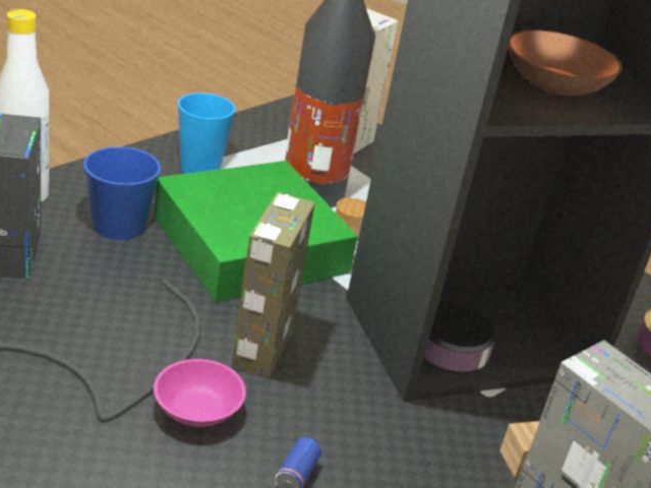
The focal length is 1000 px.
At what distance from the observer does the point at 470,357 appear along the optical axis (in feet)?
3.47

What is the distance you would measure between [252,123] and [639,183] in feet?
2.14

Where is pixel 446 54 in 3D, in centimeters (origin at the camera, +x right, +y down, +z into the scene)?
(10.9, -17.1, 90.4)

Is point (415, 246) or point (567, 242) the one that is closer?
point (415, 246)

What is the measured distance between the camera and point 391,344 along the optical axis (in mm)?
1055

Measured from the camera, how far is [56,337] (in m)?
1.04

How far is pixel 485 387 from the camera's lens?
1.07m

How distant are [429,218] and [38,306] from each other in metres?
0.43

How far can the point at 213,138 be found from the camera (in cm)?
130.2

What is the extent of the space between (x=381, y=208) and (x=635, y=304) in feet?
1.31

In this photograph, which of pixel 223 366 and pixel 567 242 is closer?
pixel 223 366

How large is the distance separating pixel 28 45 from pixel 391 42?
512mm

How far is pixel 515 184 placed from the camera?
115.3 cm

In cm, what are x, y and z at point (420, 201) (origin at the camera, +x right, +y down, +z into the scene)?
(9.2, -4.1, 97.0)

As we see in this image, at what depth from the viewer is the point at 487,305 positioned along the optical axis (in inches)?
46.64

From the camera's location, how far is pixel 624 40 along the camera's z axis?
1035 millimetres

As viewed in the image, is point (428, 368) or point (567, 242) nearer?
point (428, 368)
